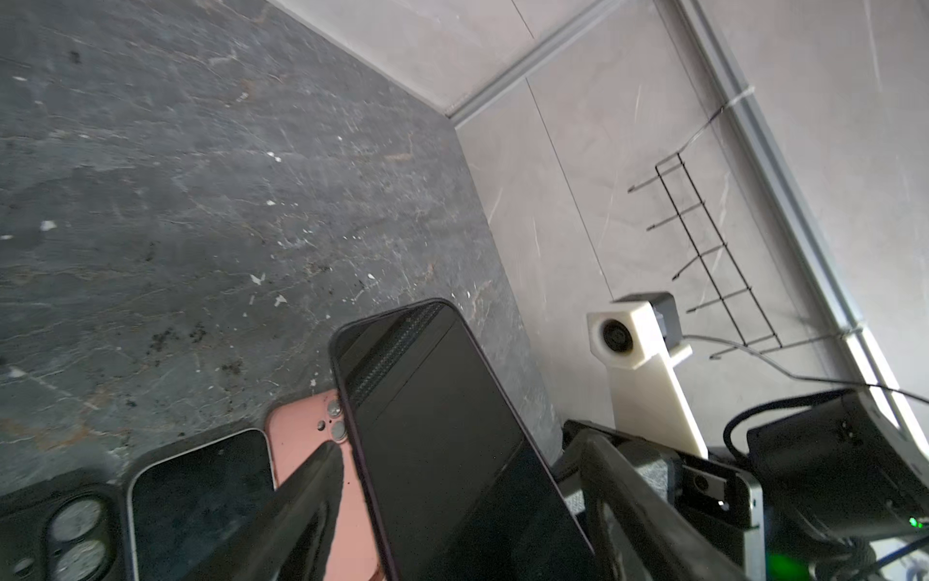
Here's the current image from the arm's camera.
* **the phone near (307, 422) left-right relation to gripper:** Left.
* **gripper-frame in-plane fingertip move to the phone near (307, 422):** Left by 12 centimeters, down by 13 centimeters.
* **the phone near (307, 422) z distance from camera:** 26 centimeters.
